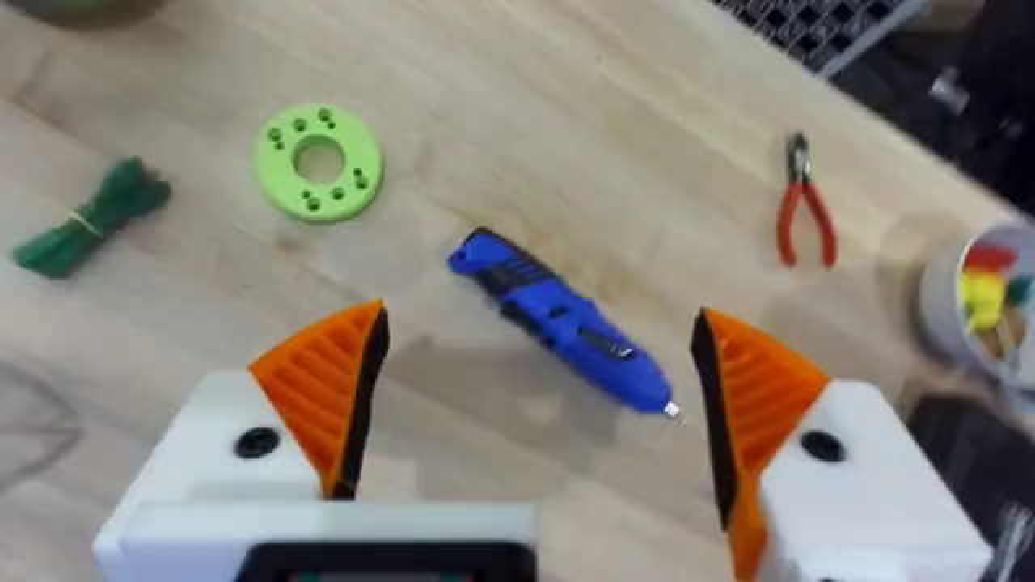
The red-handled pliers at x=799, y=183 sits 55.0 centimetres from the camera.
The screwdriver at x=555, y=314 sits 44.3 centimetres from the camera.
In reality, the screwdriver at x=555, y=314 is 4.9 centimetres wide.
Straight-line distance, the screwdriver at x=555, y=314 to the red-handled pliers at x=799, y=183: 28.1 centimetres.
